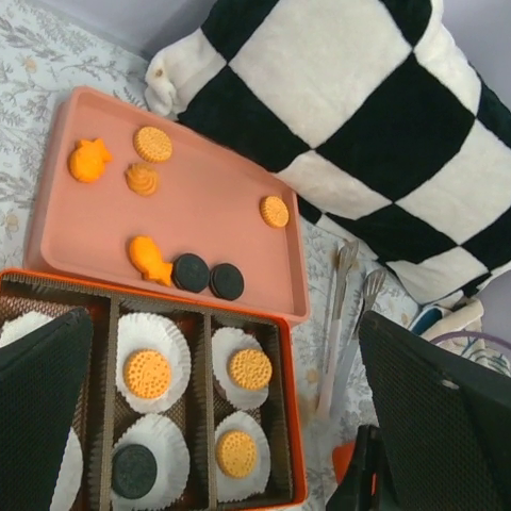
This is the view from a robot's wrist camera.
- Relative to the white pleated paper liner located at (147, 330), which way, left or right in the camera view, is the gripper's sideways misalignment?
A) left
B) right
- B
- Would turning the camera to the left make the white pleated paper liner drift toward the edge of the frame?
A) no
B) yes
- A
- Should a centred tool travel towards or away from the right side of the frame to grab the yellow cookie located at (147, 372)?
A) towards
B) away from
- B
